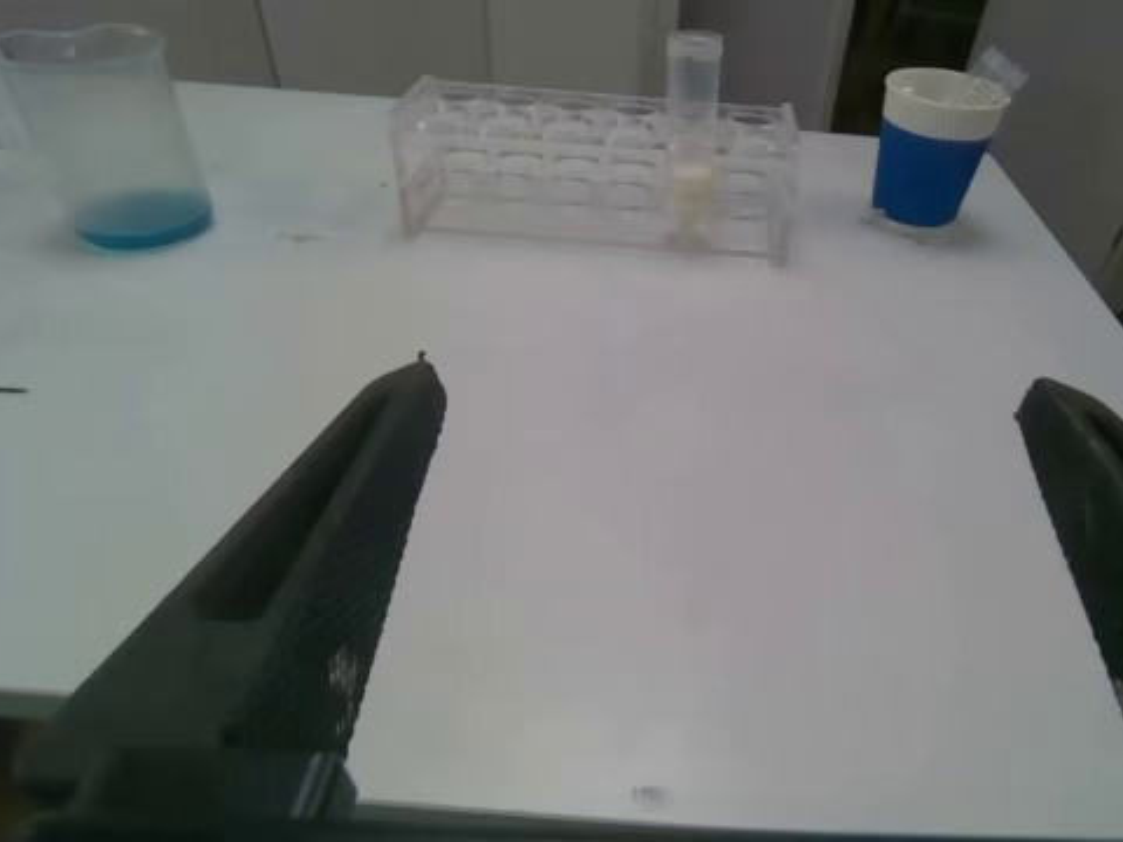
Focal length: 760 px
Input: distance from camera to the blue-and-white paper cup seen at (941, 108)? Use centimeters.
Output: about 45.4 cm
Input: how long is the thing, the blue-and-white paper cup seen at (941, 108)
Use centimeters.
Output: about 10.1 cm
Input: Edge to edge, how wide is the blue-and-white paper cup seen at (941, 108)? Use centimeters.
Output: about 6.2 cm
